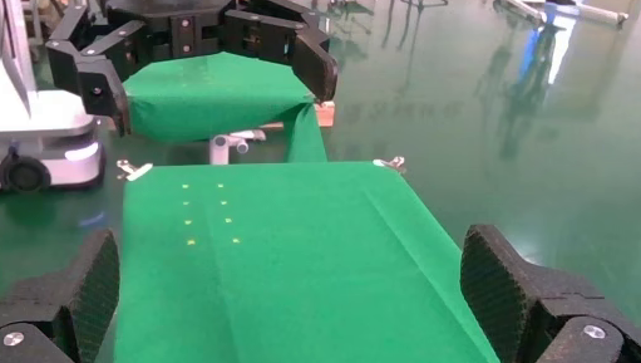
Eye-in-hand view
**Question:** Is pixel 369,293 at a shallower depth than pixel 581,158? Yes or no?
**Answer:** yes

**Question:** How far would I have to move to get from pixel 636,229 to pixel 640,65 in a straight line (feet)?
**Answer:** ~6.4 ft

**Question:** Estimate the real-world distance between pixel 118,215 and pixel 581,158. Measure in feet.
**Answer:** ~6.5 ft

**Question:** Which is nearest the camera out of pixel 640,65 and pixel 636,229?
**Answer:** pixel 636,229

